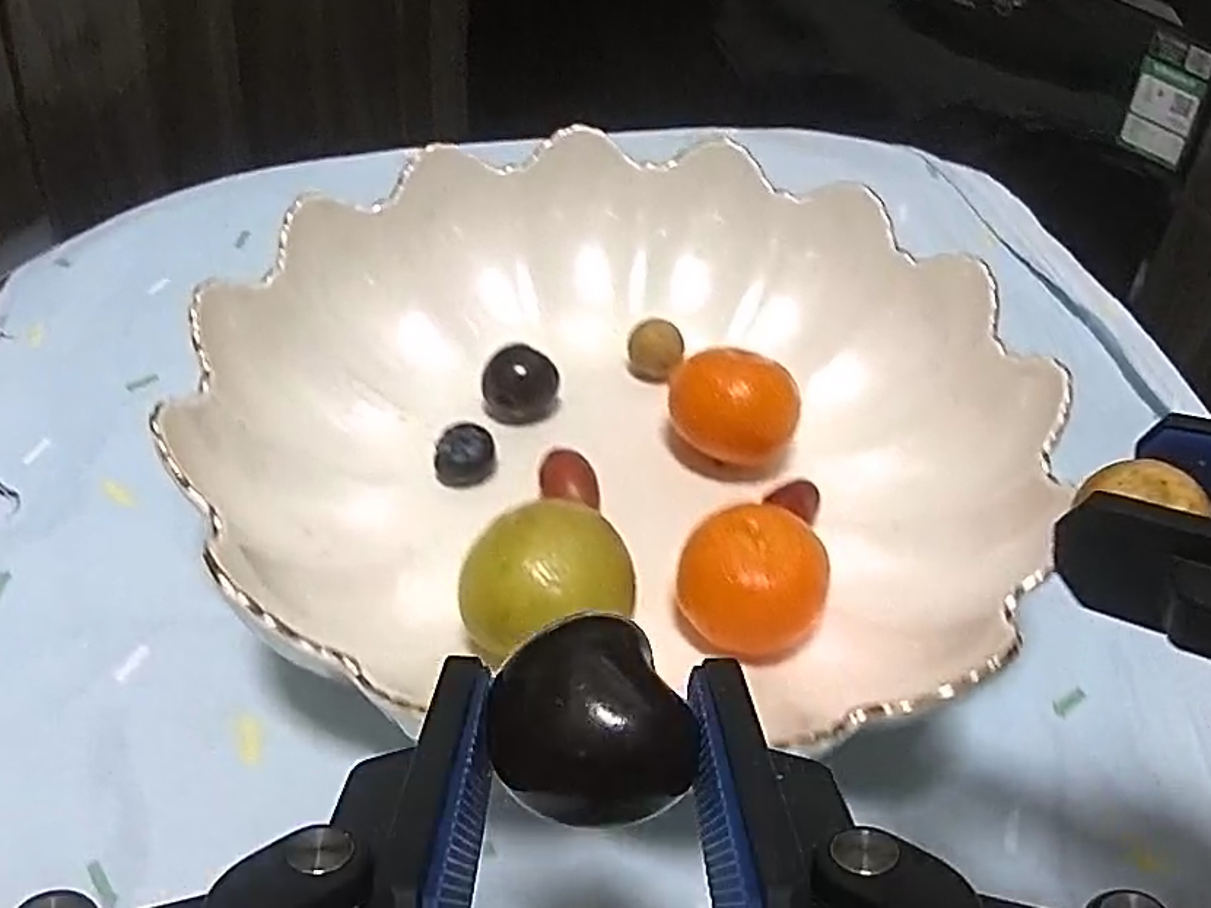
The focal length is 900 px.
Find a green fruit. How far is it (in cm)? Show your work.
Pixel: (544, 580)
Edge pixels: (458, 604), (624, 542)
Size in the image = sqrt((624 - 458)**2 + (604 - 542)**2) = 177 px
Real size ~ 4.7 cm
Distance from the camera = focal length * real size / size in the image = 900 * 4.7 / 177 = 23.9 cm
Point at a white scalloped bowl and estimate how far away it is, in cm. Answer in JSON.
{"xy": [339, 279], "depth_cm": 32.0}
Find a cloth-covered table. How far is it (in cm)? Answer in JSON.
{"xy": [45, 749], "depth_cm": 22.2}
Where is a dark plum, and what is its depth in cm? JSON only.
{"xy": [591, 733], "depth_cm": 10.6}
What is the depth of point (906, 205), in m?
0.456
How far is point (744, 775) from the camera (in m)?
0.094
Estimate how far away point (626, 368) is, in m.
0.350
